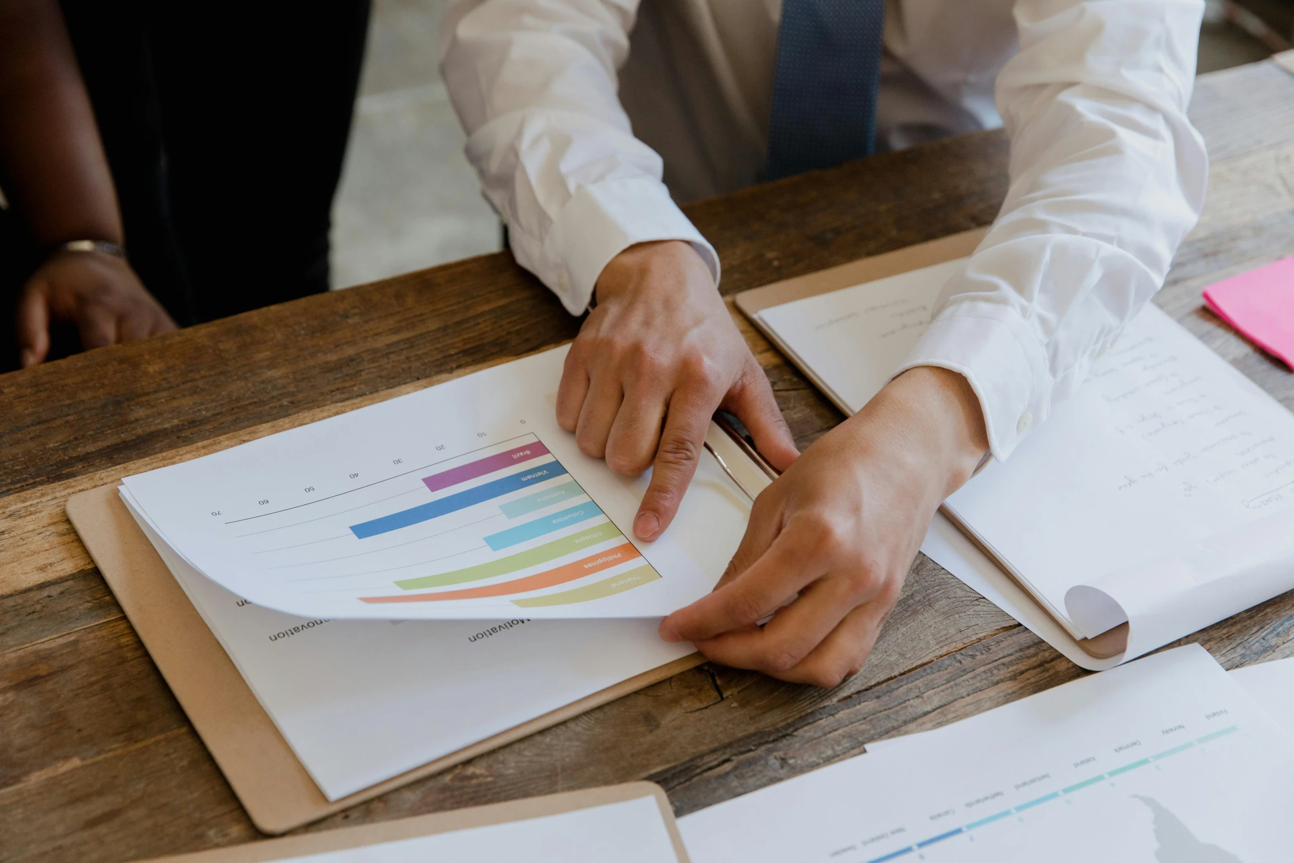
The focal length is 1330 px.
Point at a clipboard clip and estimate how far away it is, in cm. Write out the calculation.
Pixel: (744, 448)
Edges: (715, 414), (753, 502)
Apparent size = √((753 − 715)² + (502 − 414)²) = 96 px
True size ≈ 5.7 cm
Depth = focal length × true size / apparent size = 1330 × 5.7 / 96 = 79.0 cm
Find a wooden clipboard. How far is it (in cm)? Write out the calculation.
Pixel: (228, 690)
Edges: (68, 514), (461, 762)
Apparent size = √((461 − 68)² + (762 − 514)²) = 465 px
True size ≈ 22.5 cm
Depth = focal length × true size / apparent size = 1330 × 22.5 / 465 = 64.4 cm
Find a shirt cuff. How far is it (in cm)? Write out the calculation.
Pixel: (607, 234)
Edges: (522, 263), (682, 211)
Apparent size = √((682 − 522)² + (263 − 211)²) = 168 px
True size ≈ 11.0 cm
Depth = focal length × true size / apparent size = 1330 × 11.0 / 168 = 87.1 cm
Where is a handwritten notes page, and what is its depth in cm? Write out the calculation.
Pixel: (857, 331)
Edges: (795, 362), (963, 261)
Apparent size = √((963 − 795)² + (362 − 261)²) = 196 px
True size ≈ 12.9 cm
Depth = focal length × true size / apparent size = 1330 × 12.9 / 196 = 87.5 cm
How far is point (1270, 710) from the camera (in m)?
0.67
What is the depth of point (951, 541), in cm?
74.8
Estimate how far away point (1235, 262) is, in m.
0.96
